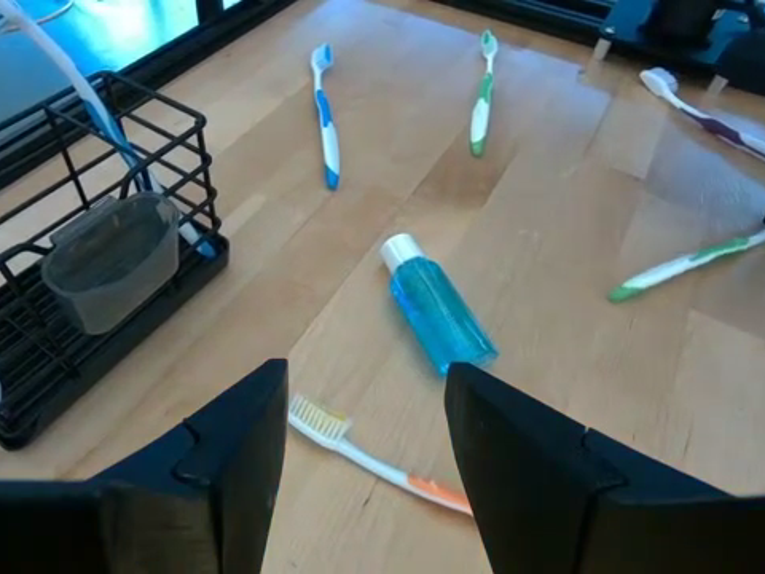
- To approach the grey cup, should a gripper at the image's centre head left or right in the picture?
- Left
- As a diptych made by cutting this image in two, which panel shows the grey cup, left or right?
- Left
